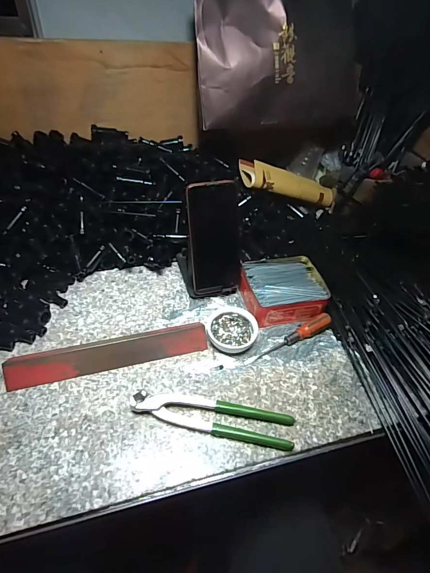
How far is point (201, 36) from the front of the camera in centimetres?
54.9

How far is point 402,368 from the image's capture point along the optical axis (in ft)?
1.621

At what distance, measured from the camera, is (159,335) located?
1.595ft

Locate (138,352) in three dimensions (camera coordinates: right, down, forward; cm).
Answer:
(-10.6, 9.2, 47.9)

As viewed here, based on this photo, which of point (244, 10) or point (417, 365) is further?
point (244, 10)

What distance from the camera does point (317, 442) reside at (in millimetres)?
428

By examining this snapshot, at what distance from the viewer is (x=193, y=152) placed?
72.3 cm

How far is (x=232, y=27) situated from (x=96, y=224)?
1.248ft

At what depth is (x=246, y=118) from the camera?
23.94 inches

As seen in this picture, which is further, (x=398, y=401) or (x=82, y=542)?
(x=82, y=542)

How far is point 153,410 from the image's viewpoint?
426 mm

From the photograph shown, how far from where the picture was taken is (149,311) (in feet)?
1.787

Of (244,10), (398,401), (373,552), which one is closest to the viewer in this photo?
(398,401)

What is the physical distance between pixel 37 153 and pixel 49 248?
0.664 ft

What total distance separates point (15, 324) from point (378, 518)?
0.894 metres

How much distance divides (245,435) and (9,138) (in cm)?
63.9

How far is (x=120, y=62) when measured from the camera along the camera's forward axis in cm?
59.4

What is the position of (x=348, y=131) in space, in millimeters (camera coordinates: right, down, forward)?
(274, -319, 722)

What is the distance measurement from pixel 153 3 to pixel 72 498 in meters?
0.793

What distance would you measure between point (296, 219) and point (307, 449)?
464 millimetres

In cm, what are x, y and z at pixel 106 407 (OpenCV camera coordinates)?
(-13.6, 15.1, 43.3)

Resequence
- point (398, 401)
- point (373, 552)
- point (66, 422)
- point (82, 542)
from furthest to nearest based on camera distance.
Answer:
1. point (373, 552)
2. point (82, 542)
3. point (398, 401)
4. point (66, 422)
